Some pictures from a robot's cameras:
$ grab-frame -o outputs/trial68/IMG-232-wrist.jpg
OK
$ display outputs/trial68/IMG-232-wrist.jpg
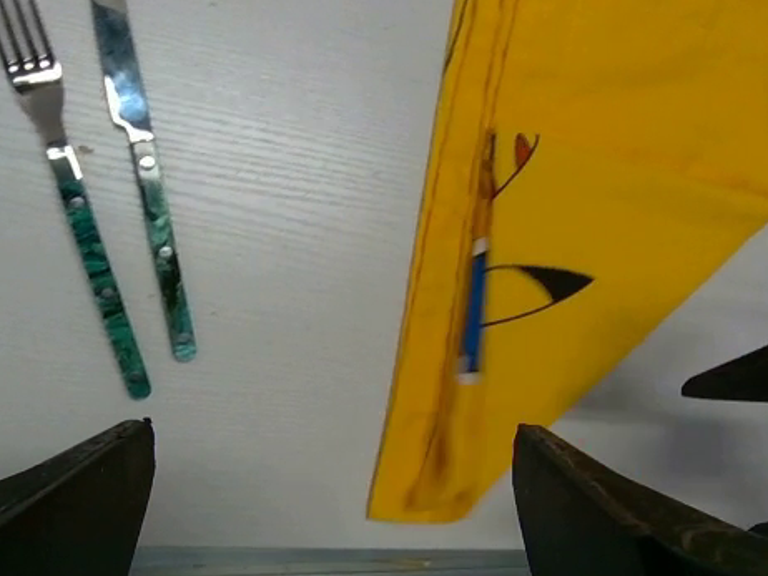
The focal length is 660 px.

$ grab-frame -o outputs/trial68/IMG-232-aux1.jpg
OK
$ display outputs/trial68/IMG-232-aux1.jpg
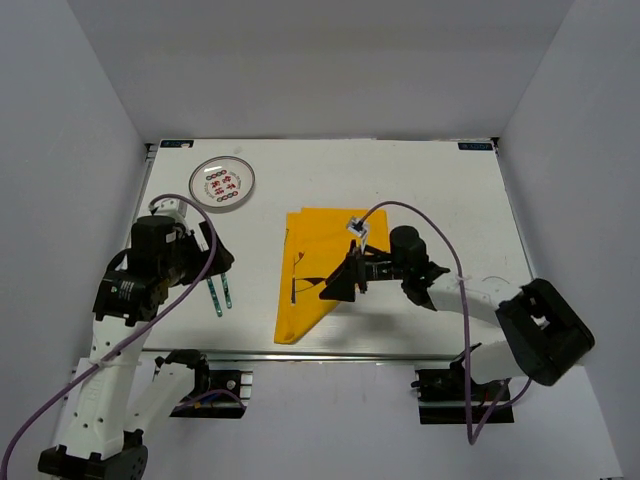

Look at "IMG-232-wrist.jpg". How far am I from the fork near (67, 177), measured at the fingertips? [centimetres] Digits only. 24.5
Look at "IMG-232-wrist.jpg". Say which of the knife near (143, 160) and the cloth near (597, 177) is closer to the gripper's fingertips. knife
